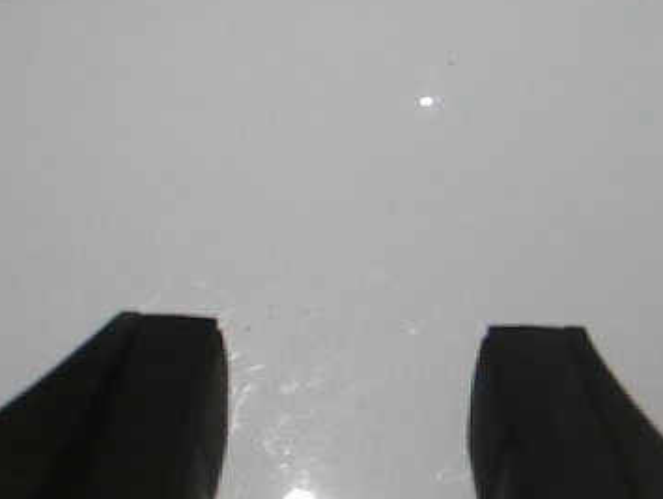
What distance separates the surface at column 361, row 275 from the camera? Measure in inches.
19.3 inches
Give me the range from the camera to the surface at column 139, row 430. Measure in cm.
9.6 centimetres
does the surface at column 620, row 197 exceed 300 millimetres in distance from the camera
yes
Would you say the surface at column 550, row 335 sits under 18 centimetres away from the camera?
yes
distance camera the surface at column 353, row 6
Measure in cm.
68.9 centimetres
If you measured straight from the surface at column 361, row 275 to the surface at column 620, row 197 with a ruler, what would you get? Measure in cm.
15.4 centimetres
